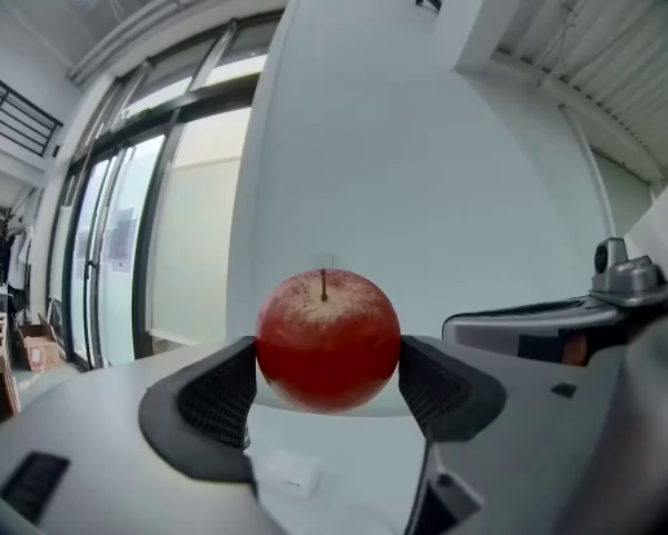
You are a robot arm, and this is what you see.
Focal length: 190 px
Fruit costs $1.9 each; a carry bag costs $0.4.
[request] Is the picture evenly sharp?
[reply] No, the middle is fairly clear, but parts near the edges look blurry.
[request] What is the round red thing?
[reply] It is an apple with a short stem on top.
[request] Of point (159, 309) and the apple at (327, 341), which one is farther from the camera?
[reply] Point (159, 309)
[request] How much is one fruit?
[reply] $1.9
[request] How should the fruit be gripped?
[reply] Gently, to avoid bruising it.
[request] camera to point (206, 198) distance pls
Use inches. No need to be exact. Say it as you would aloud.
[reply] Forty-two inches
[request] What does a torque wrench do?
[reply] It tightens a bolt or nut to a set amount of torque.
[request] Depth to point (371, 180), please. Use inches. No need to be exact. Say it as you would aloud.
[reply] Twenty-eight inches
